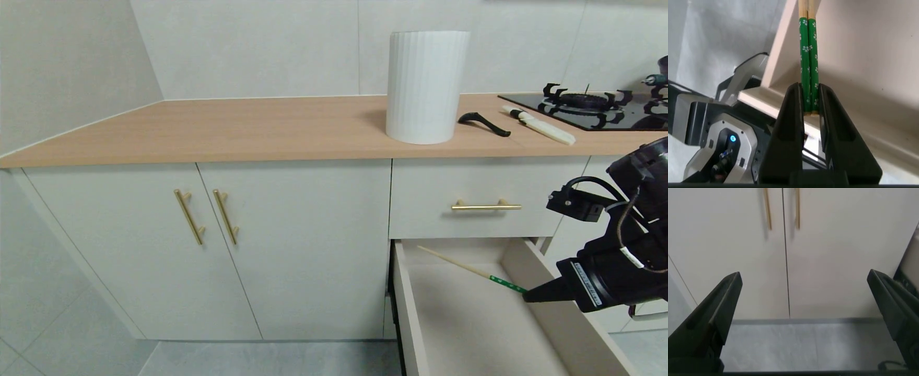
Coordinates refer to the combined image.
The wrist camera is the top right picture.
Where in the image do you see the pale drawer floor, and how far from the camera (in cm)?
[881, 57], 40.4 cm

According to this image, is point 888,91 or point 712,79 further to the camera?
point 712,79

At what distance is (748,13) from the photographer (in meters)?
0.875

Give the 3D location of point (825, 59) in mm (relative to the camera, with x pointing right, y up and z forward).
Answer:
(83, 89, 444)

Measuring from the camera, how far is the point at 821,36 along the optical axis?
436 millimetres

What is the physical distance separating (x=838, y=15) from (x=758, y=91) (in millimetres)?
271

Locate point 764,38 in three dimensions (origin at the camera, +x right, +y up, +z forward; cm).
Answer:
(-14.3, 28.0, 86.5)

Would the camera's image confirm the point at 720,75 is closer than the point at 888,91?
No

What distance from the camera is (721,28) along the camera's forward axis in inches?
37.49

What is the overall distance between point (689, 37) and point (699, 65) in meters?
0.173

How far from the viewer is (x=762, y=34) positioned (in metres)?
0.864

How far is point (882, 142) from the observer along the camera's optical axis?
0.933ft

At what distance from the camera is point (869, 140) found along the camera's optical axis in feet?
0.945

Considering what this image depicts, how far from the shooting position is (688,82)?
1.158m

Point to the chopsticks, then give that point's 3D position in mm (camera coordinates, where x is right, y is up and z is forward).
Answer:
[806, 57], at (11, 32, 153)

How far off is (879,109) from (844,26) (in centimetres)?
22.5

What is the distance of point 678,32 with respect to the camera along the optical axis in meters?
1.025

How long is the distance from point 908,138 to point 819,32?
12.24 inches

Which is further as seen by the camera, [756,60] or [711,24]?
[711,24]
